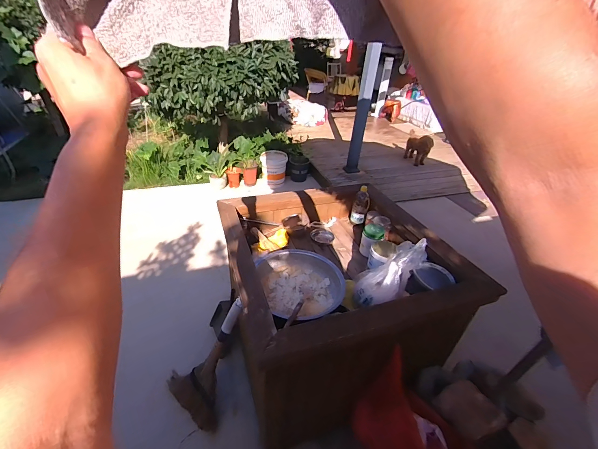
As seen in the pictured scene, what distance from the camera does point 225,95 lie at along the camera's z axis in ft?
7.531

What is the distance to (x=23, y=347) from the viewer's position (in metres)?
0.159

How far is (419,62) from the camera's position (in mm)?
197

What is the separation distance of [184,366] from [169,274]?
663 millimetres

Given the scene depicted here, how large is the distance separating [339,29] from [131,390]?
4.954 feet

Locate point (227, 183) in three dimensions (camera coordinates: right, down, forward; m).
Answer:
(-0.735, -0.412, 2.878)

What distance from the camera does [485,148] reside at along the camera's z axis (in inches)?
7.43

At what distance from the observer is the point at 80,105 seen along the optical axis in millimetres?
236

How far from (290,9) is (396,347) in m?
1.065

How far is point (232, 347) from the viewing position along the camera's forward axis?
1.452 meters

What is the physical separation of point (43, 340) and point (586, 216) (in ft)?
1.045

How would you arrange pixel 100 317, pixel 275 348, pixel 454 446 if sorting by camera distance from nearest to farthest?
1. pixel 100 317
2. pixel 275 348
3. pixel 454 446

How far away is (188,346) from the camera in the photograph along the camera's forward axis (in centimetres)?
149.2

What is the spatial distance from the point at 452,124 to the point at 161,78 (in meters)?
2.501

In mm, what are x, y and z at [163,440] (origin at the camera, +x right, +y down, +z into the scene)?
(-566, 895, 1163)

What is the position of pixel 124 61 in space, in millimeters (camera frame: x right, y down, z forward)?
(-183, -169, 289)

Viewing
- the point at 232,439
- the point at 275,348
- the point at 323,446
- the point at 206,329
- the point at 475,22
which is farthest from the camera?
the point at 206,329

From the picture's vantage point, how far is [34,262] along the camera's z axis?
0.595ft

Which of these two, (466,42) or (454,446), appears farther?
(454,446)

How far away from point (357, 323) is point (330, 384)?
326 mm

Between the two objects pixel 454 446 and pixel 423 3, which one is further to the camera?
pixel 454 446

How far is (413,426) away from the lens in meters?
1.032

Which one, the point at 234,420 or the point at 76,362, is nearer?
the point at 76,362
